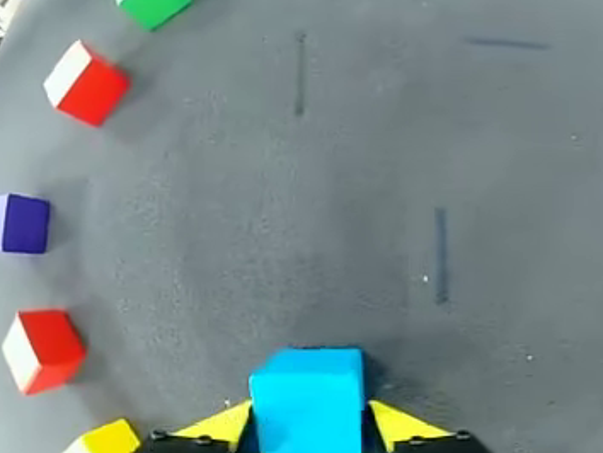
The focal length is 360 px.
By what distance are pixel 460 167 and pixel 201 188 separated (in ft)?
0.316

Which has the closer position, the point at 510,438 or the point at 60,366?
the point at 510,438

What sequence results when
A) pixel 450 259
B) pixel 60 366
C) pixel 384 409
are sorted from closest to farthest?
1. pixel 384 409
2. pixel 450 259
3. pixel 60 366

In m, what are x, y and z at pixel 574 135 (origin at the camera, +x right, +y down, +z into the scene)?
(0.101, -0.039, 0.104)

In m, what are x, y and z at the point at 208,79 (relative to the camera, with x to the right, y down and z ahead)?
(-0.041, -0.066, 0.147)

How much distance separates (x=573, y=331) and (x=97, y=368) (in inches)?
7.90

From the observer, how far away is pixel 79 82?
136 millimetres

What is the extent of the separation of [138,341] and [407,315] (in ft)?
0.360

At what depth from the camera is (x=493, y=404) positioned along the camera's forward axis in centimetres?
9.8

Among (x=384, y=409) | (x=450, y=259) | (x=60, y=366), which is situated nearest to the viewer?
(x=384, y=409)

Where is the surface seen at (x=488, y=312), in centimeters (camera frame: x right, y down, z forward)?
(6.1, 2.7, 10.4)

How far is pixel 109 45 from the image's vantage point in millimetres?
174

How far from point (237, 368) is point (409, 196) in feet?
0.285

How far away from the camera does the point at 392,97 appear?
4.89 inches

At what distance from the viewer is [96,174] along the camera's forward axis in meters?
0.157

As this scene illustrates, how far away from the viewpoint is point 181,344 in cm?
13.1

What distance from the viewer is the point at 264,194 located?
131mm

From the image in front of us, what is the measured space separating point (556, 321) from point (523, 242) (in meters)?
0.030

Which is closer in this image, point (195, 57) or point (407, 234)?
point (407, 234)

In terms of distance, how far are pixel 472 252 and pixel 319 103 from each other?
0.253 ft

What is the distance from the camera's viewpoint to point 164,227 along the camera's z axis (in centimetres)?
14.1

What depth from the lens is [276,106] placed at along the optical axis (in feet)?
0.445
